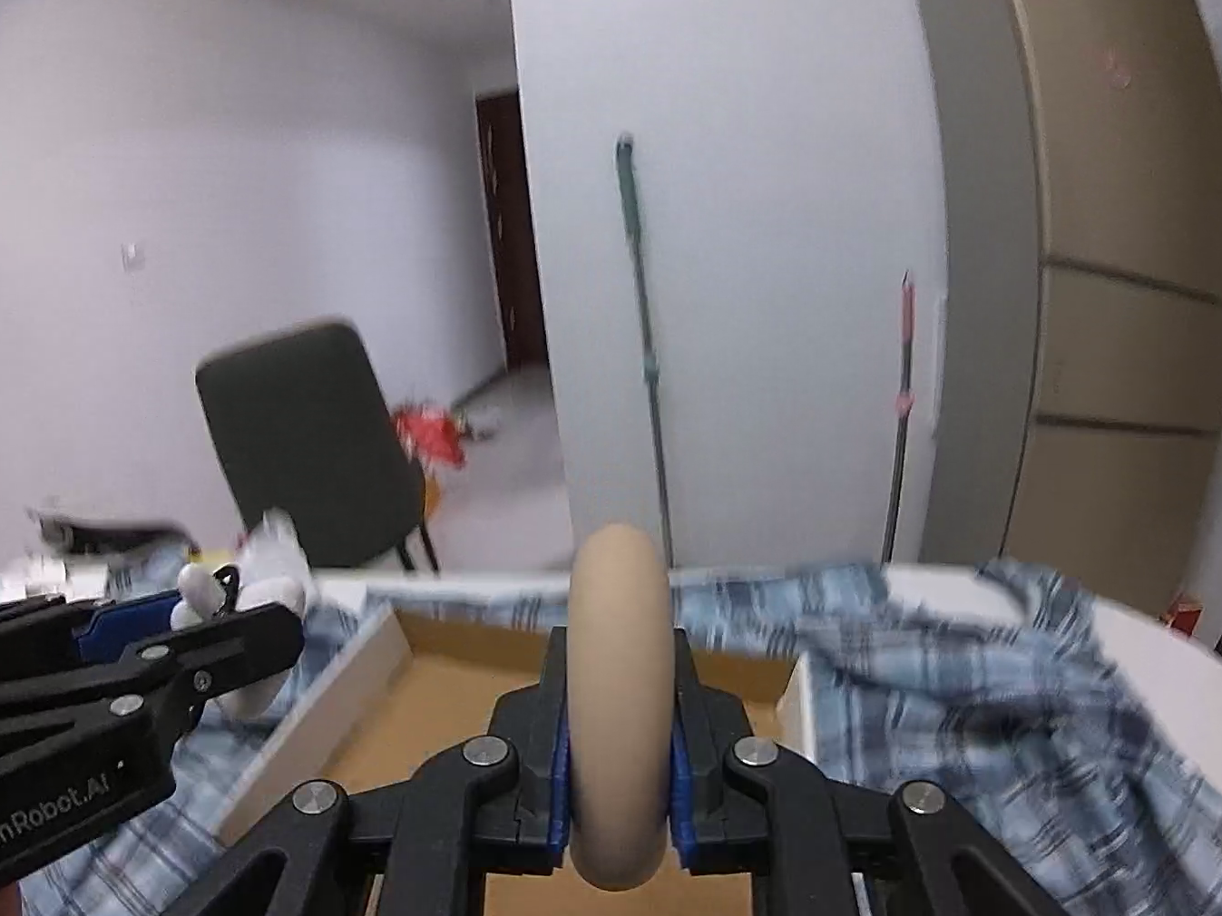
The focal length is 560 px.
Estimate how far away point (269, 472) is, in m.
0.928
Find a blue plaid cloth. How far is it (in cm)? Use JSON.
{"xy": [1031, 727], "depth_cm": 20.1}
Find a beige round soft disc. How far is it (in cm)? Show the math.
Pixel: (619, 625)
Edge pixels: (567, 707), (673, 707)
Apparent span = 673 - 567 = 106 px
Physical span ≈ 1.6 cm
Depth = focal length * physical span / apparent span = 560 * 1.6 / 106 = 8.5 cm
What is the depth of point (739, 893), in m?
0.182
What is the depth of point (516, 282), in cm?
385.7
